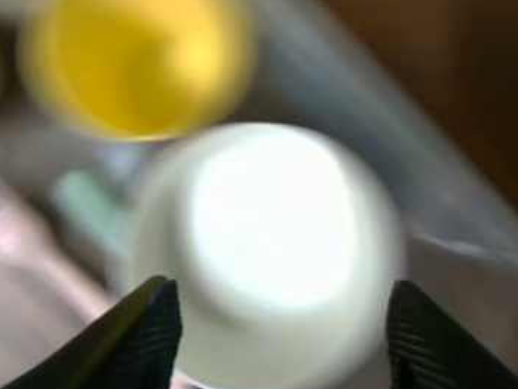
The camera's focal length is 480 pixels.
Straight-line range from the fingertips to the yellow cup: 0.176 metres.
